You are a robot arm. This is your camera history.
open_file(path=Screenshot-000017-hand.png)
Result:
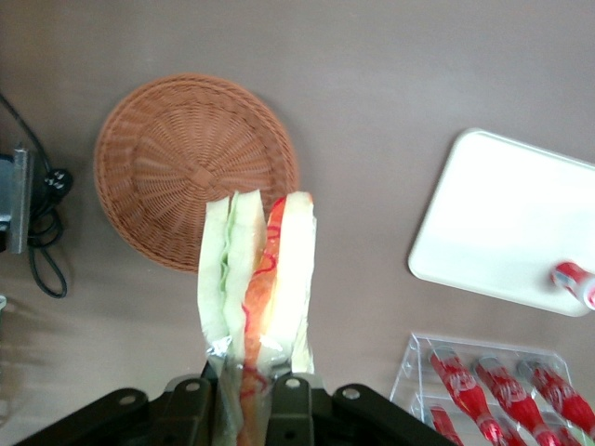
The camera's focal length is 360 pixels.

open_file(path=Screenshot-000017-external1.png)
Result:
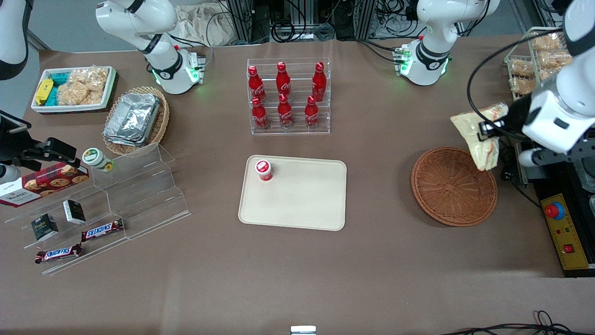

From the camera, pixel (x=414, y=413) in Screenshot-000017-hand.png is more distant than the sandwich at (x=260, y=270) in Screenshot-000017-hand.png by 22 in.
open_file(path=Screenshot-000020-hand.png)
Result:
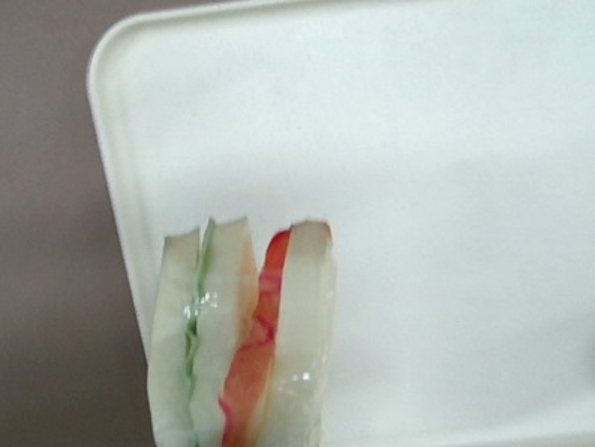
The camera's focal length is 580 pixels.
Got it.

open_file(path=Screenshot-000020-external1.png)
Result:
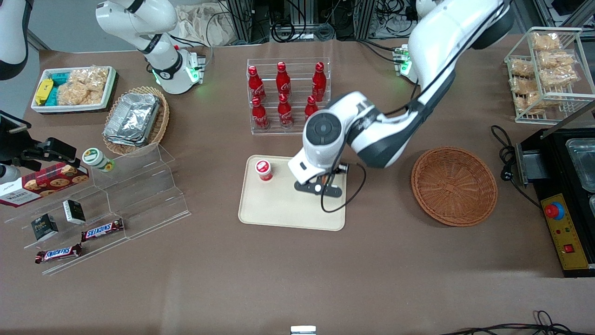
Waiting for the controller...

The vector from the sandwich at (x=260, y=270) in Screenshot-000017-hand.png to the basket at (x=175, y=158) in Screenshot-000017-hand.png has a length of 18 in.
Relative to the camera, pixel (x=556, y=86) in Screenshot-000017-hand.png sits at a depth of 22 in.
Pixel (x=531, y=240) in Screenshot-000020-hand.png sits 12 in from the camera.
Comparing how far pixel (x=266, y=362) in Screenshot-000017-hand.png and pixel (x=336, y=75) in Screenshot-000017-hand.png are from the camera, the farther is pixel (x=336, y=75) in Screenshot-000017-hand.png.
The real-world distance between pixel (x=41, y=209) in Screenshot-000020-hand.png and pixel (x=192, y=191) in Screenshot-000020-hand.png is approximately 3 in.
